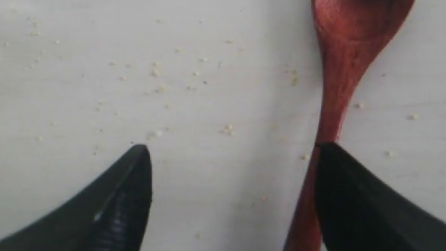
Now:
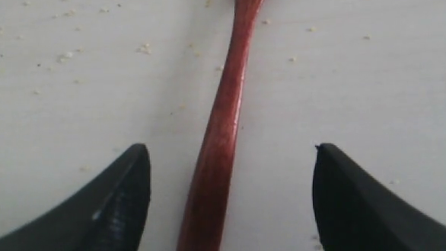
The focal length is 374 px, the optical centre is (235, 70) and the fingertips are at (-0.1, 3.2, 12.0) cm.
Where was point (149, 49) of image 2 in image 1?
[232, 130]
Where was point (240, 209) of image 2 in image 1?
out of view
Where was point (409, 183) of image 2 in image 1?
out of view
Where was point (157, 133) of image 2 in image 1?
[239, 224]
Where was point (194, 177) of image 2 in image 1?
out of view
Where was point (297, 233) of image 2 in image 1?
out of view
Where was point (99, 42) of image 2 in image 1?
[185, 121]
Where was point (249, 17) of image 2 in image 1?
[339, 106]
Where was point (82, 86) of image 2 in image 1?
[169, 166]
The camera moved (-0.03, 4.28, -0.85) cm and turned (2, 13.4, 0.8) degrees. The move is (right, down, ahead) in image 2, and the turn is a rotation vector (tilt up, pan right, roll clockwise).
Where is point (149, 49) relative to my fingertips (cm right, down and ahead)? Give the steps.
Match in image 1: (232, 130)
Lens distortion: small
Corrected for the turn = (232, 130) rotated by (-2, -13.4, -0.8) degrees = (143, 146)
Disparity in y = 146 − 49 = 97 px
Pixels from centre = 146 − 70 = 76 px
Depth = (focal length × move down − pixels from centre × move ahead) ÷ disparity = (374 × 4.28 − 76 × (-0.85)) ÷ 97 = (1600.72 − (-64.6)) ÷ 97 = 1665.32 ÷ 97 = 17.2 cm
Right of the camera = (x − centre x) × depth ÷ focal length = (149 − 235) × 17.2 ÷ 374 = -4.0 cm
Down from the camera = (y − centre y) × depth ÷ focal length = (49 − 70) × 17.2 ÷ 374 = -1.0 cm
Offset = (right, down, depth) − fingertips = (-4.0, -1.0, 17.2) − (-0.1, 3.2, 12.0) = (-3.9, -4.2, 5.2) cm
Is that point where the fingertips would close? no
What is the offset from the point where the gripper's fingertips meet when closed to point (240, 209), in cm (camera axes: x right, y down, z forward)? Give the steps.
Match in image 1: out of view, so can't triangulate
Depth ≈ 14.8 cm
Right of the camera = (x − centre x) × depth ÷ focal length = (240 − 235) × 14.8 ÷ 374 = 0.2 cm
Down from the camera = (y − centre y) × depth ÷ focal length = (209 − 70) × 14.8 ÷ 374 = 5.5 cm
Offset = (right, down, depth) − fingertips = (0.2, 5.5, 14.8) − (-0.1, 3.2, 12.0) = (0.3, 2.3, 2.8) cm
Is that point where the fingertips would close? no
